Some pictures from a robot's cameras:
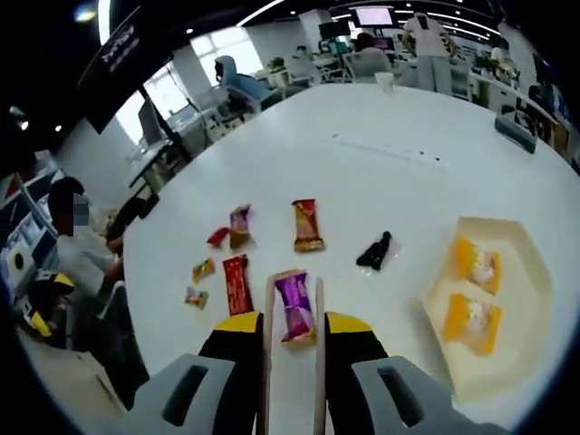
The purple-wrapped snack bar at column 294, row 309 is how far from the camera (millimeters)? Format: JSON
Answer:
{"answer_mm": 181}
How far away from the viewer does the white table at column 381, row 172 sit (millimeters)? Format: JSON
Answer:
{"answer_mm": 285}
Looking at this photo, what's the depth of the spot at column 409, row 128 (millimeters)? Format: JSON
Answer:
{"answer_mm": 347}
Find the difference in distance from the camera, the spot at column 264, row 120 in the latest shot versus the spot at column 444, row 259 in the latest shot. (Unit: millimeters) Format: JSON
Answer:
{"answer_mm": 481}
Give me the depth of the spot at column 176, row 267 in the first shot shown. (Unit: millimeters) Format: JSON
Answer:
{"answer_mm": 295}
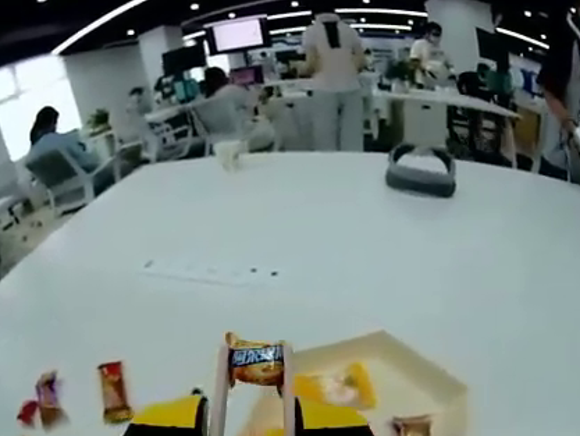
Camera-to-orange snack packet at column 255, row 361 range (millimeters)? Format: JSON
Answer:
{"answer_mm": 116}
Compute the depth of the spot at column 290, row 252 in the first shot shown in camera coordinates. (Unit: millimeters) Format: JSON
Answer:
{"answer_mm": 244}
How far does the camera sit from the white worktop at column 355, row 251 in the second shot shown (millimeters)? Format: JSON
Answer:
{"answer_mm": 455}
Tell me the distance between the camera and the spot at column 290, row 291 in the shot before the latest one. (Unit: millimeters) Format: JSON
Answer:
{"answer_mm": 196}
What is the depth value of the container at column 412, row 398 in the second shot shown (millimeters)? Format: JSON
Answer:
{"answer_mm": 229}
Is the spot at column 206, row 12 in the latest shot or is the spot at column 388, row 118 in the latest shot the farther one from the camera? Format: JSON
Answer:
{"answer": "spot at column 206, row 12 in the latest shot"}
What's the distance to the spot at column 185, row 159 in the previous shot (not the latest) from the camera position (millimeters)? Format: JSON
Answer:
{"answer_mm": 844}
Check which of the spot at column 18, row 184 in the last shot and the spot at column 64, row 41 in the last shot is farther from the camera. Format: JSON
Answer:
{"answer": "spot at column 64, row 41 in the last shot"}
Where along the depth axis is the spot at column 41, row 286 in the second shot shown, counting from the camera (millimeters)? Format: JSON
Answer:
{"answer_mm": 443}
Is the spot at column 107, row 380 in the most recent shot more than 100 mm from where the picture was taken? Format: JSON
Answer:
{"answer": true}
